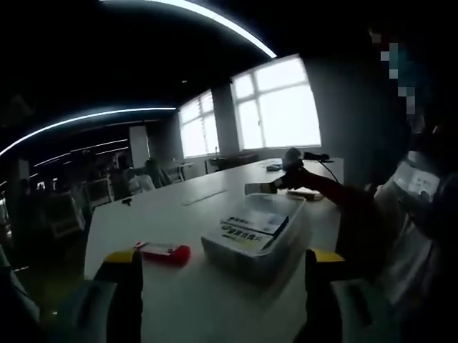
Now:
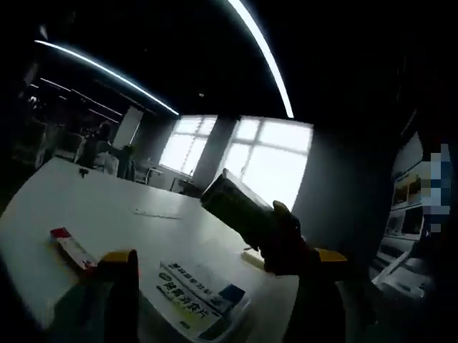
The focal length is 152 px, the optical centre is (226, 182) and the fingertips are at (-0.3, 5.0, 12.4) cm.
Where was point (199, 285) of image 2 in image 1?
[251, 223]
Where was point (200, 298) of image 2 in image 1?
[254, 230]
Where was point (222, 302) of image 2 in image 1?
[271, 227]
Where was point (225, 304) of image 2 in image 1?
[272, 227]
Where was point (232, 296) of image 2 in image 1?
[276, 221]
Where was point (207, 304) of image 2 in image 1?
[260, 232]
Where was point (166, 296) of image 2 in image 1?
[231, 238]
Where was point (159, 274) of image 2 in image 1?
[221, 227]
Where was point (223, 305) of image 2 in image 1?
[272, 229]
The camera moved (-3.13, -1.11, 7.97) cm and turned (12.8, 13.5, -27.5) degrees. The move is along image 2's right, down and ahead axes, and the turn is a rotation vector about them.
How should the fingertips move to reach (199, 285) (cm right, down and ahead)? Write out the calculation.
Same point in image 1: (251, 223)
Lens distortion: too large to triangulate
Depth by eye ≈ 18.0 cm
Right of the camera ≈ -3.9 cm
Down from the camera ≈ 14.9 cm
Offset = (right, down, depth) - fingertips = (-3.9, 14.9, 18.0) - (-0.3, 5.0, 12.4) = (-3.6, 9.9, 5.6) cm
Between the fingers? no
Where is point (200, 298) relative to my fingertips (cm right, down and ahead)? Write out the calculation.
Same point in image 1: (254, 230)
Lens distortion: too large to triangulate
Depth by eye ≈ 15.1 cm
Right of the camera ≈ -3.4 cm
Down from the camera ≈ 14.9 cm
Offset = (right, down, depth) - fingertips = (-3.4, 14.9, 15.1) - (-0.3, 5.0, 12.4) = (-3.1, 9.9, 2.7) cm
Between the fingers? no
